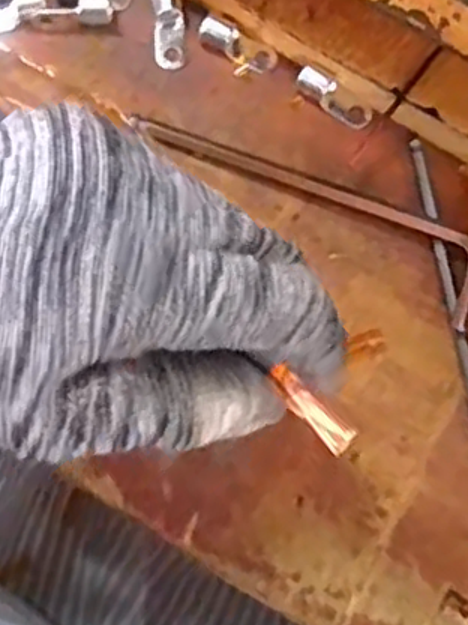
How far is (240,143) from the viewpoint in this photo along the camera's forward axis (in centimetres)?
32.6

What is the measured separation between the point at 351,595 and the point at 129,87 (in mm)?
199

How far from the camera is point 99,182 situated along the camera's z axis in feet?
0.617

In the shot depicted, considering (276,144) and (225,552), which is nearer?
(225,552)

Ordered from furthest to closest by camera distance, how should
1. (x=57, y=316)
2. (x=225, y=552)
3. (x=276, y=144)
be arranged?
1. (x=276, y=144)
2. (x=225, y=552)
3. (x=57, y=316)

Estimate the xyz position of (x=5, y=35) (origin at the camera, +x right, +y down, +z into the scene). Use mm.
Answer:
(-92, -111, 332)

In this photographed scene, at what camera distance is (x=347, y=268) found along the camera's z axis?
32.3cm

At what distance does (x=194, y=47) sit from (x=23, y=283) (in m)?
0.192

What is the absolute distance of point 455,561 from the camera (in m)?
0.307

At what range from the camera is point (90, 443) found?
19.5 cm

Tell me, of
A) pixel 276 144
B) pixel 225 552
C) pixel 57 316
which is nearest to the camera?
pixel 57 316

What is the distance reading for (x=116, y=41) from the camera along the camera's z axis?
1.100 ft

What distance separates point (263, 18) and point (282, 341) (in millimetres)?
182

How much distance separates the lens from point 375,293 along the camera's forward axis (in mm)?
321

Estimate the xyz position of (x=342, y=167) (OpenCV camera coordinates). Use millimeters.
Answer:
(41, -55, 329)

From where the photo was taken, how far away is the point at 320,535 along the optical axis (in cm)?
30.1

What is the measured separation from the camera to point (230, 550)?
298mm

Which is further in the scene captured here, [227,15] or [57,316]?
[227,15]

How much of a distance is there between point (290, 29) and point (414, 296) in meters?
0.111

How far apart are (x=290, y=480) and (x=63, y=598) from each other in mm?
250

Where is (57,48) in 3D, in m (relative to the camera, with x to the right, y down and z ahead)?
(-0.070, -0.105, 0.332)

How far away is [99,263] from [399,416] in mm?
173
